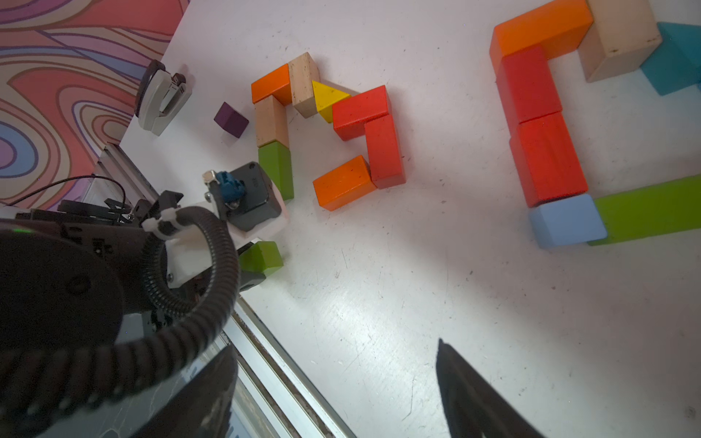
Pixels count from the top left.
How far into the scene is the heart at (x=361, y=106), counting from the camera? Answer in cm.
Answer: Around 25.8cm.
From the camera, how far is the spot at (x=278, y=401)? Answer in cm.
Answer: Around 26.8cm.
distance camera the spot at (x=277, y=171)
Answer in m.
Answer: Around 0.290m.
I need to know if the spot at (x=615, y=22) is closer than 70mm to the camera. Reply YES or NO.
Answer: NO.
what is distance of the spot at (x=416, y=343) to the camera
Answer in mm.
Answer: Around 228mm.
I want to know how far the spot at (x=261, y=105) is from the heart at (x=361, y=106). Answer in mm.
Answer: Around 139mm.
